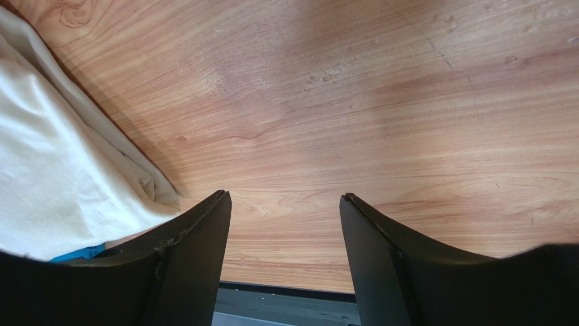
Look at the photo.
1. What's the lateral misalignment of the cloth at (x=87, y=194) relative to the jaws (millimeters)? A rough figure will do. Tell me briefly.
From here, 172 mm left.
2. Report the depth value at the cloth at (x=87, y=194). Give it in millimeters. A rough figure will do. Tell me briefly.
About 251 mm.
